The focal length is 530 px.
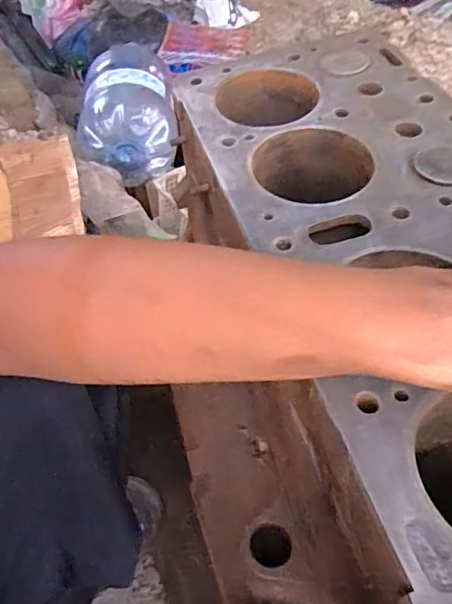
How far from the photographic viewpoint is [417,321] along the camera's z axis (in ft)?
0.680

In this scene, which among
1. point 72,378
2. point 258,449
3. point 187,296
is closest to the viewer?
point 187,296

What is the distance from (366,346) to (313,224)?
13.4 cm

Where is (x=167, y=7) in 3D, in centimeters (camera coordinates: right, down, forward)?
(-20.8, -101.1, 175.6)

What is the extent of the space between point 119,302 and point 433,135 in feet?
0.823

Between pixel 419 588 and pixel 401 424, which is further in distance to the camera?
pixel 401 424

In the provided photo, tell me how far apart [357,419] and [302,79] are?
0.985ft

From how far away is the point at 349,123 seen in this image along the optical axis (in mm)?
386

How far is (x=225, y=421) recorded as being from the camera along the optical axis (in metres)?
0.535

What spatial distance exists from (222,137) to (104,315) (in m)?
0.190

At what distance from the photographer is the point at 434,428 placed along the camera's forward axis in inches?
11.98

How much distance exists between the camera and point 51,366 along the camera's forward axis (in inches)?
11.24

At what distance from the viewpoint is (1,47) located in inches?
55.20

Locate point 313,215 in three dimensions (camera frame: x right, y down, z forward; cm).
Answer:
(5.1, -5.4, 33.0)

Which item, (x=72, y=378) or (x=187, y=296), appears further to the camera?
(x=72, y=378)

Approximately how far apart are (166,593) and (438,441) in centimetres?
47.6

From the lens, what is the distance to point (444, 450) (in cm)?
32.3

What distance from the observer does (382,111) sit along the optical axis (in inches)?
15.51

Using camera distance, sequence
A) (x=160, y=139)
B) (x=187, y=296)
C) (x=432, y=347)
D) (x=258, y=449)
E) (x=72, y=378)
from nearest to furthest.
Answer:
(x=432, y=347)
(x=187, y=296)
(x=72, y=378)
(x=258, y=449)
(x=160, y=139)

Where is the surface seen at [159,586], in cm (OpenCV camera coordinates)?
(-8.5, 34.7, 65.6)

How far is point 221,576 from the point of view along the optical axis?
1.647 ft

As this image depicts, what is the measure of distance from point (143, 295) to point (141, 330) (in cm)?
1.7

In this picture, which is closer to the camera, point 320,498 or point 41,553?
point 320,498
